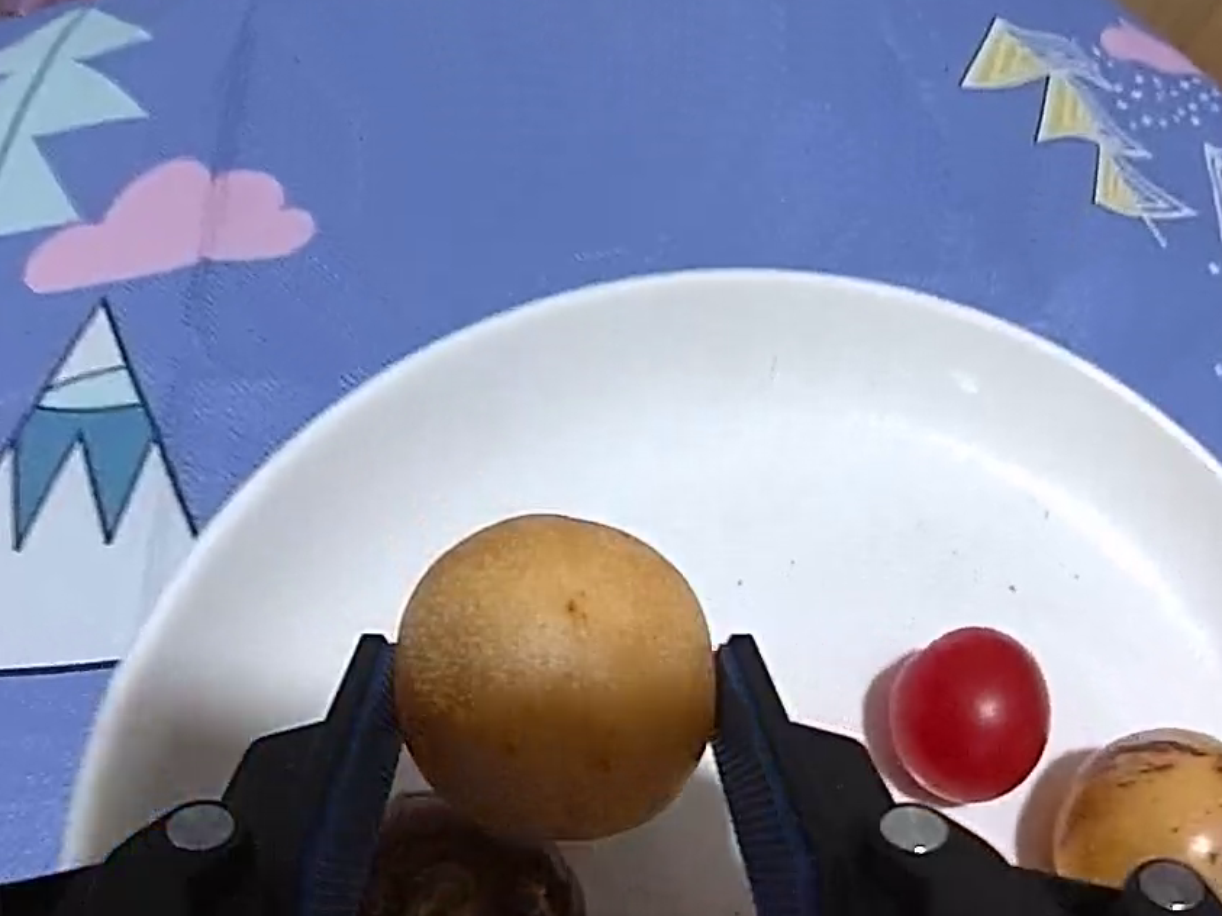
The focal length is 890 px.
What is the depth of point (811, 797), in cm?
8.4
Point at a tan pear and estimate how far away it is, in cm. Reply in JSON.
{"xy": [554, 676], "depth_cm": 10.3}
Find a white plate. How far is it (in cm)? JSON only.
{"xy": [858, 357], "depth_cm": 18.9}
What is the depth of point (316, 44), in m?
0.29
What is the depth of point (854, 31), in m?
0.33
